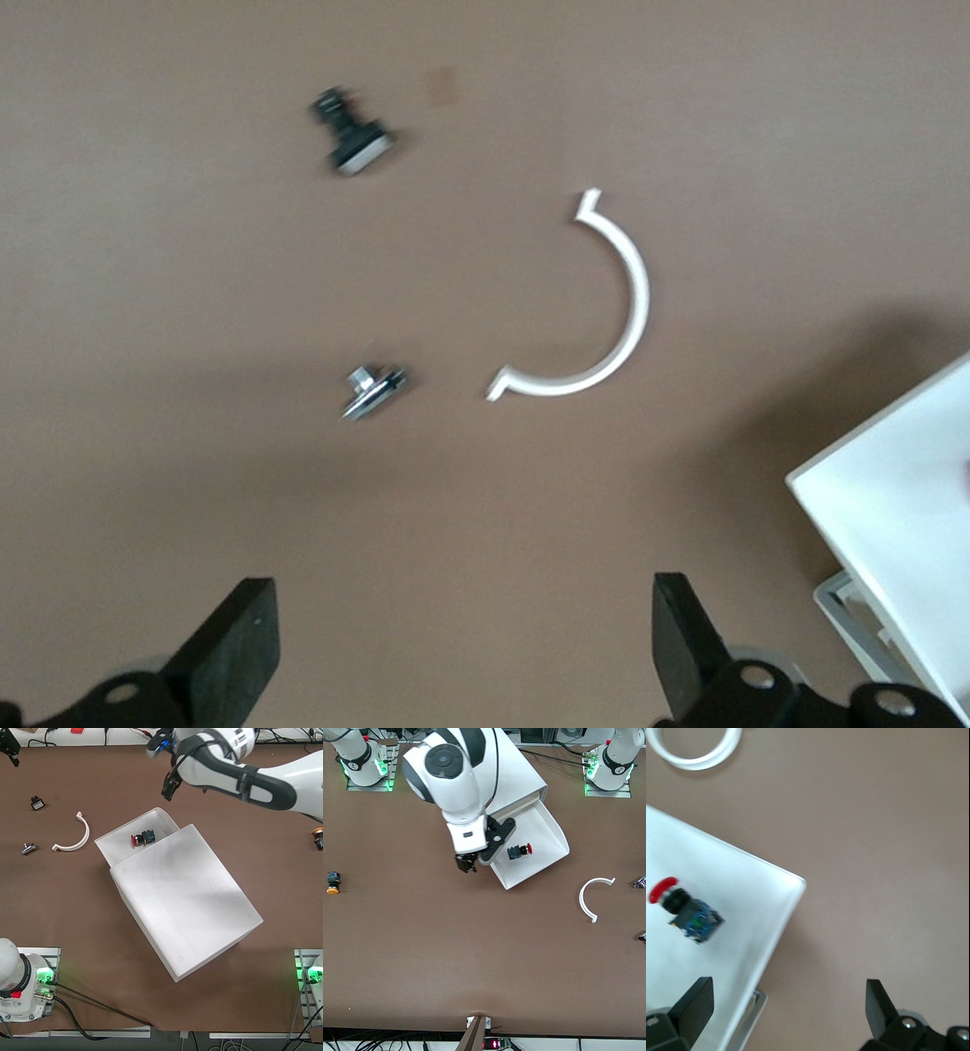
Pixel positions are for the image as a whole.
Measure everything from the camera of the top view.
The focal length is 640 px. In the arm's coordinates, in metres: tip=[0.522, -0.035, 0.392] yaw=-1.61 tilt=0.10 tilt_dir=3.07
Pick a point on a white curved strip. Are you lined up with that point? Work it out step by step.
White curved strip: pixel (640, 297)
Spot straight below the gripper: (498, 336)
Error right in the picture: about 0.121 m
Error up in the picture: about 0.034 m
Picture right, in the arm's axes = (cos(yaw), sin(yaw)) = (cos(-1.61), sin(-1.61)) = (-0.039, -0.999)
Picture up, in the arm's axes = (-sin(yaw), cos(yaw)) = (0.999, -0.039)
Move = error right * picture right + error up * picture up = 0.121 * (-0.039, -0.999) + 0.034 * (0.999, -0.039) = (0.029, -0.122) m
Goal = tip + move = (0.522, -0.035) + (0.029, -0.122) = (0.551, -0.157) m
Distance to move = sqrt(0.029^2 + (-0.122)^2) = 0.125 m
Lined up (within 0.02 m)? 0.125 >= 0.02, so no
